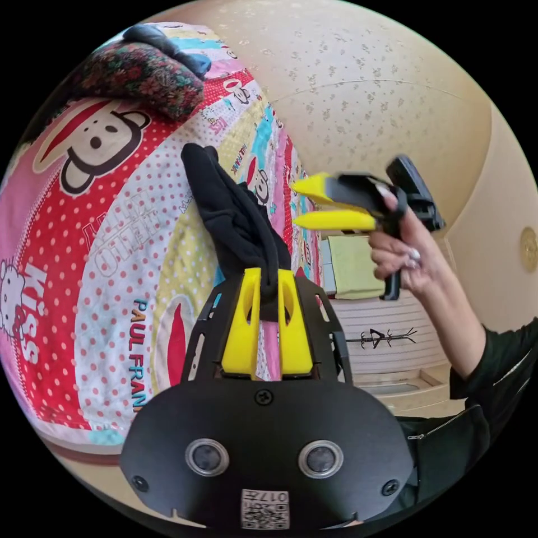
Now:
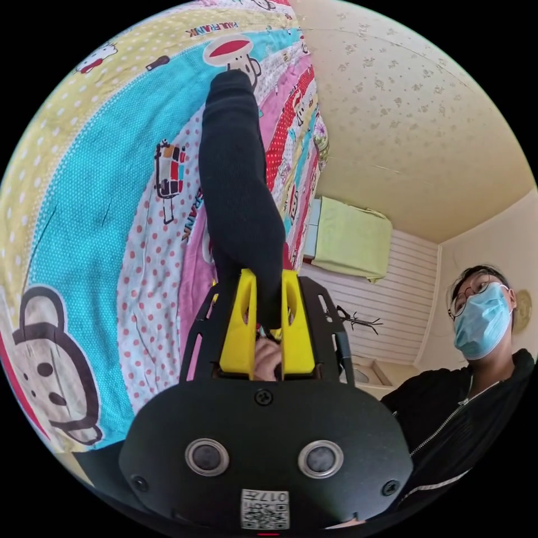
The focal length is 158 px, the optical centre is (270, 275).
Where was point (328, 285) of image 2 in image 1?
[356, 313]
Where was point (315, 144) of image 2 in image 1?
[310, 200]
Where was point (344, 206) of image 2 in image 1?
[349, 239]
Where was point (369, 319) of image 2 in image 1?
[403, 332]
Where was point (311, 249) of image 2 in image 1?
[332, 285]
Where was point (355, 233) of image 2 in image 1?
[366, 259]
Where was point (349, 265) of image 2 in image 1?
[370, 289]
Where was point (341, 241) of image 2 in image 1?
[356, 270]
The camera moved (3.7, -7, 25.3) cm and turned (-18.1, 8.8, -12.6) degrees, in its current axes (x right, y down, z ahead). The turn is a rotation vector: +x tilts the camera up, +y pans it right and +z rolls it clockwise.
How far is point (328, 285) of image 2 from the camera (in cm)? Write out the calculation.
Match in image 1: (356, 313)
Lens distortion: too large to triangulate
Depth by eye ≈ 252.9 cm
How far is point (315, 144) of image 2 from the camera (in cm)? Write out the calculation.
Match in image 1: (310, 200)
Lens distortion: too large to triangulate
Depth by eye ≈ 91.7 cm
